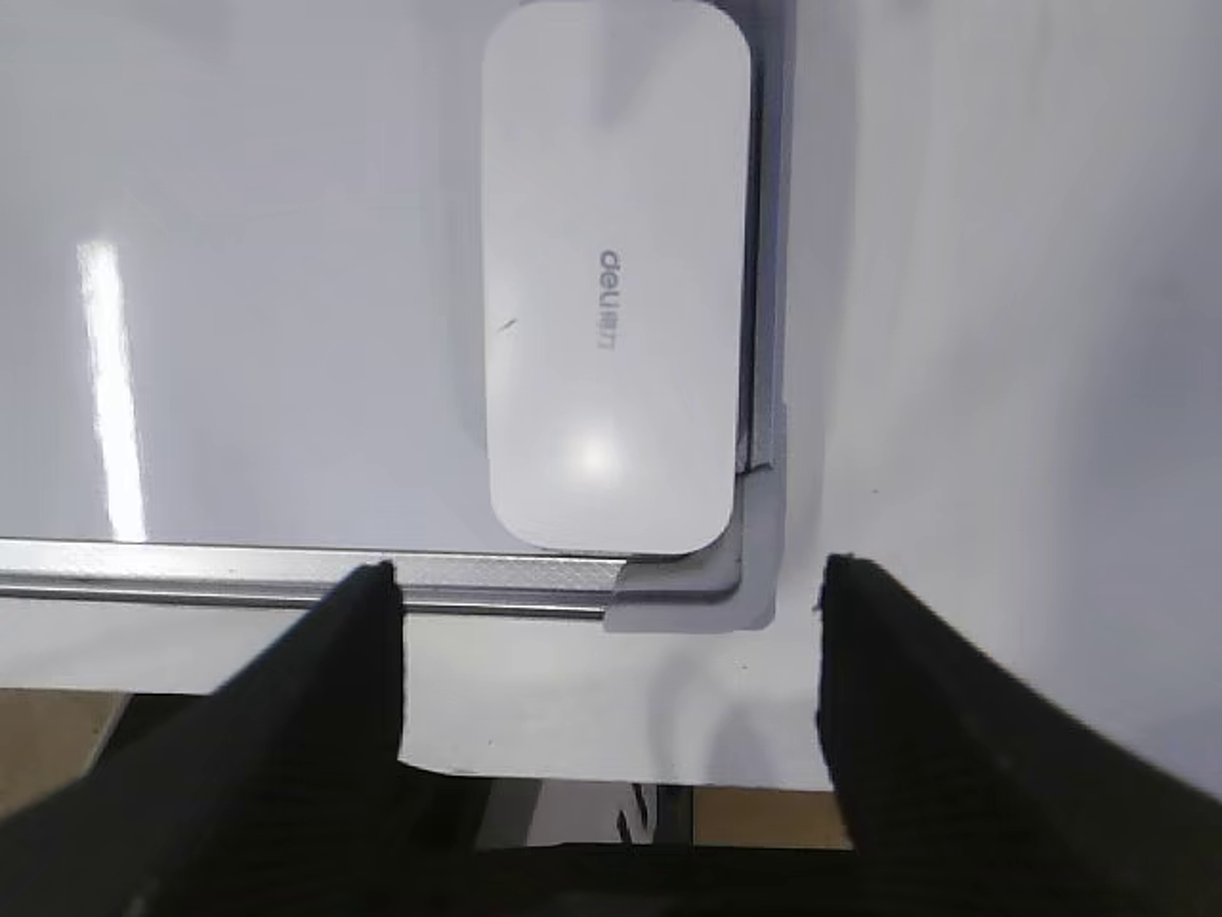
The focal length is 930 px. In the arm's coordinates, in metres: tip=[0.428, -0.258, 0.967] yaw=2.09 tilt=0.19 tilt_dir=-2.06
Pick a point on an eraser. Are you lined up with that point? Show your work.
Eraser: at (617, 268)
Where the gripper would land: (644, 413)
Offset right in the image: about -0.007 m
Offset up in the image: about 0.034 m
Image right, in the arm's axes = (cos(yaw), sin(yaw)) = (cos(2.09), sin(2.09)) = (-0.496, 0.868)
Image up, in the arm's axes = (-sin(yaw), cos(yaw)) = (-0.868, -0.496)
Move = offset right * image right + offset up * image up = -0.007 * (-0.496, 0.868) + 0.034 * (-0.868, -0.496) = (-0.026, -0.023) m
Goal = tip + move = (0.428, -0.258) + (-0.026, -0.023) = (0.402, -0.281) m
Length of the move = sqrt((-0.026)^2 + (-0.023)^2) = 0.035 m
Lined up (within 0.02 m)? 0.035 >= 0.02, so no
